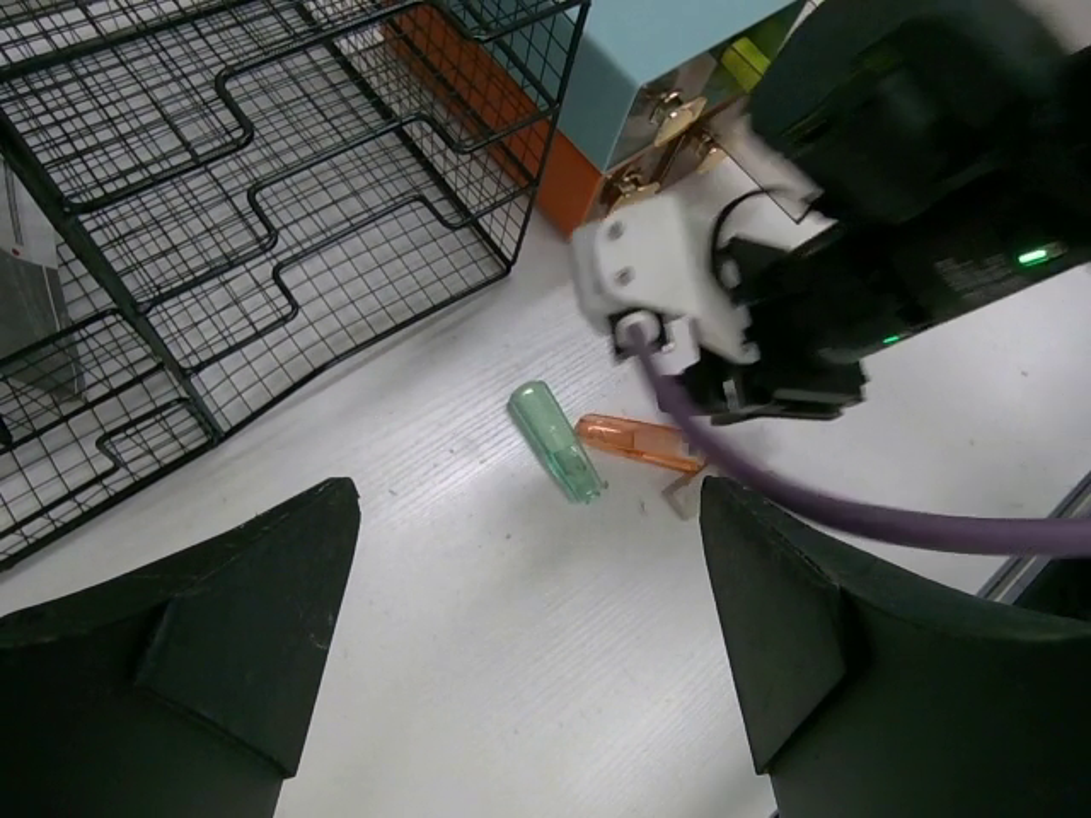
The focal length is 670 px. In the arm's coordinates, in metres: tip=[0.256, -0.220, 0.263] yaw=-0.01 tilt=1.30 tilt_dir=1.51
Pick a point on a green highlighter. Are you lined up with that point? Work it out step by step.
Green highlighter: pixel (536, 409)
Spot straight below the gripper: (458, 619)
Error right in the image: about 0.042 m
Error up in the image: about 0.126 m
Image right, in the arm's axes = (cos(yaw), sin(yaw)) = (cos(-0.01), sin(-0.01)) = (1.000, -0.010)
Image up, in the arm's axes = (-sin(yaw), cos(yaw)) = (0.010, 1.000)
Move = error right * image right + error up * image up = 0.042 * (1.000, -0.010) + 0.126 * (0.010, 1.000) = (0.043, 0.126) m
New position = tip + move = (0.256, -0.220) + (0.043, 0.126) = (0.299, -0.094) m
Length of the move = sqrt(0.043^2 + 0.126^2) = 0.133 m
Lined up (within 0.02 m)? 0.133 >= 0.02, so no
